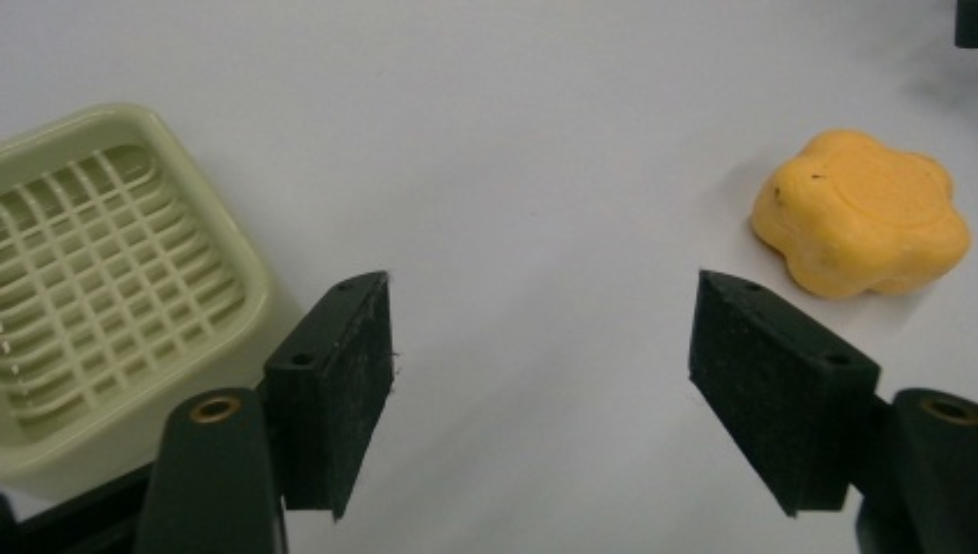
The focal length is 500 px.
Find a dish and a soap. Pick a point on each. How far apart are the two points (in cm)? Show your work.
Dish: at (118, 278), depth ≈ 16.2 cm
Soap: at (866, 213), depth ≈ 16.3 cm
Offset across the image ≈ 24.6 cm
Depth offset = 16.3 - 16.2 = 0.1 cm
Distance = √(offset across the image² + depth offset²) = √(24.6² + 0.1²) = 24.6 cm
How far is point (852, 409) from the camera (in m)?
0.066
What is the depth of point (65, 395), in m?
0.141
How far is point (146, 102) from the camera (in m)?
0.230
